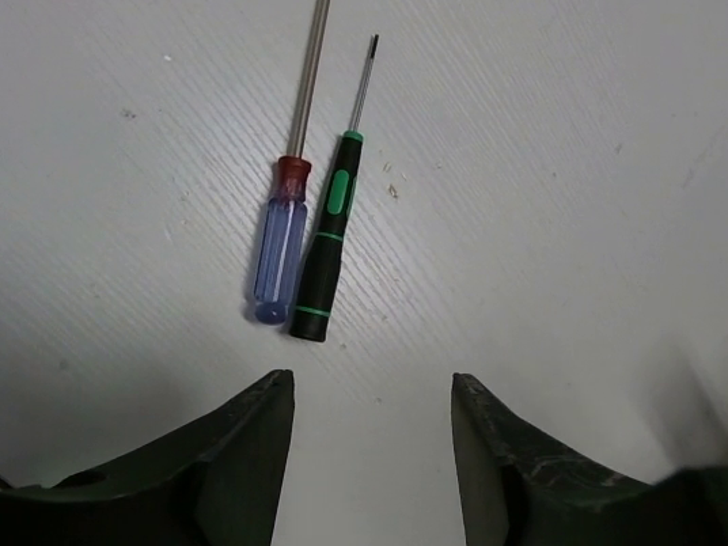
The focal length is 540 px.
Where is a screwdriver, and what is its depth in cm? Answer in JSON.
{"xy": [319, 283], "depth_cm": 24.0}
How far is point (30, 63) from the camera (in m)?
0.200
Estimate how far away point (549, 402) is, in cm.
31.8
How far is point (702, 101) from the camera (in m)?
0.346
